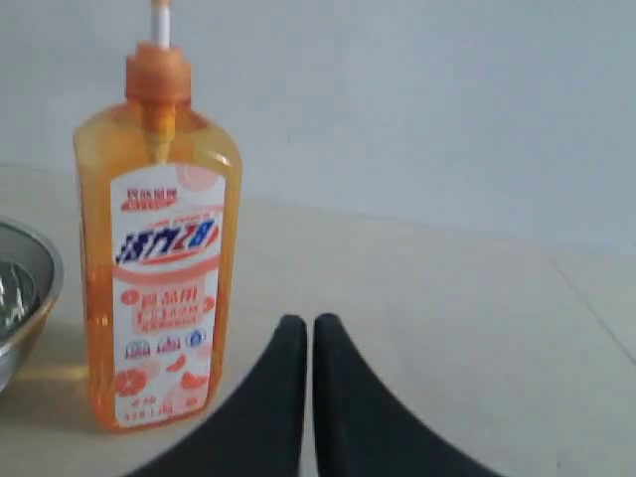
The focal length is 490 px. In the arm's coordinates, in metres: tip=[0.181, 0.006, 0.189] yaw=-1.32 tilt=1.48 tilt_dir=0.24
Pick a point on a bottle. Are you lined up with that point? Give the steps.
Bottle: pixel (160, 277)
Going straight down, the gripper lands: below the picture
Offset right in the picture ~ -0.082 m
Offset up in the picture ~ 0.156 m
Picture right, in the arm's axes = (cos(yaw), sin(yaw)) = (cos(-1.32), sin(-1.32)) = (0.248, -0.969)
Picture up, in the arm's axes = (-sin(yaw), cos(yaw)) = (0.969, 0.248)
Move = offset right * picture right + offset up * picture up = -0.082 * (0.248, -0.969) + 0.156 * (0.969, 0.248) = (0.131, 0.118) m
Goal = tip + move = (0.181, 0.006) + (0.131, 0.118) = (0.312, 0.124) m
Distance to move = sqrt(0.131**2 + 0.118**2) = 0.176 m
Lined up (within 0.02 m)? 0.176 >= 0.02, so no
